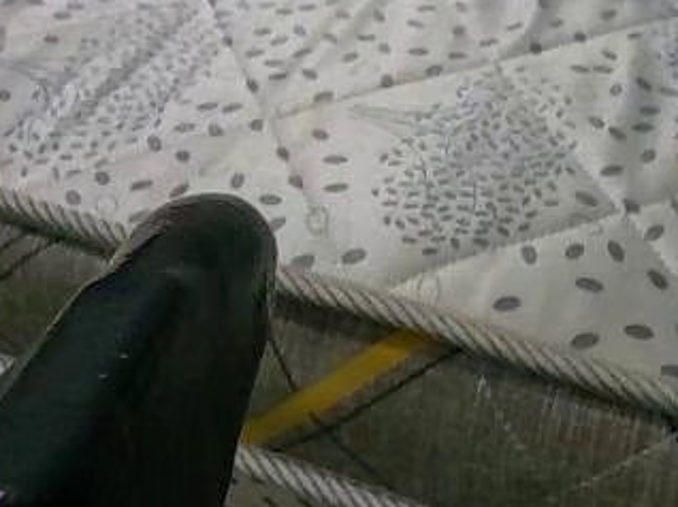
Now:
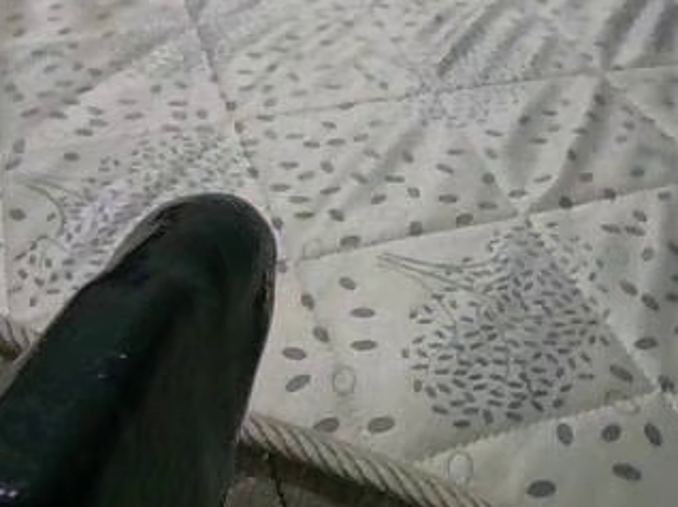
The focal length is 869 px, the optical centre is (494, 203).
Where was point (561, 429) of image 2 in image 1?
[526, 250]
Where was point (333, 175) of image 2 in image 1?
[306, 38]
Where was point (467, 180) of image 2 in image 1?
[438, 33]
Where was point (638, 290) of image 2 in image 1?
[605, 123]
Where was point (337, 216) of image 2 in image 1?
[310, 75]
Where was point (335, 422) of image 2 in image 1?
[311, 258]
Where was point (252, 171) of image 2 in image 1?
[227, 40]
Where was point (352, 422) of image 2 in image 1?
[327, 257]
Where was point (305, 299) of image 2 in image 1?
[280, 151]
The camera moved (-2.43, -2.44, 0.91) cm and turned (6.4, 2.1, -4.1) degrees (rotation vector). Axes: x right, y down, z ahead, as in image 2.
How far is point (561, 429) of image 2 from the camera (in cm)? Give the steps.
Match in image 1: (526, 250)
Lens distortion: small
Without the rotation = (526, 250) rotated by (-6.4, -2.1, 4.1) degrees = (487, 349)
Disparity in y = 349 - 429 = -80 px
Pixels from centre = 349 - 203 = 146 px
Depth = (focal length * move down - pixels from centre * move ahead) / disparity = (869 * (-2.44) - 146 * 0.91) / (-80) = (-2120.36 - 132.86) / (-80) = -2253.22 / (-80) = 28.2 cm
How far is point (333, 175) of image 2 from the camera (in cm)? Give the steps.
Match in image 1: (306, 38)
Lens distortion: small
Without the rotation = (306, 38) rotated by (-6.4, -2.1, 4.1) degrees = (284, 122)
Disparity in y = 122 - 175 = -53 px
Pixels from centre = 122 - 203 = -81 px
Depth = (focal length * move down - pixels from centre * move ahead) / disparity = (869 * (-2.44) - (-81) * 0.91) / (-53) = (-2120.36 - (-73.71)) / (-53) = -2046.65 / (-53) = 38.6 cm
